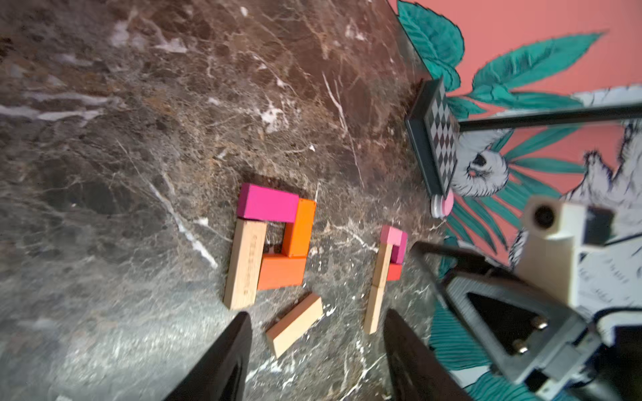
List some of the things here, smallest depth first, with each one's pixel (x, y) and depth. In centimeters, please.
1. wooden block: [249, 236], 20.4 cm
2. pink block: [255, 202], 20.5 cm
3. orange block: [277, 271], 23.1 cm
4. wooden block: [282, 335], 24.5 cm
5. wooden block: [297, 235], 24.6 cm
6. wooden block: [376, 295], 39.8 cm
7. wooden block: [380, 276], 40.2 cm
8. pink block: [390, 235], 40.9 cm
9. wooden block: [395, 270], 44.2 cm

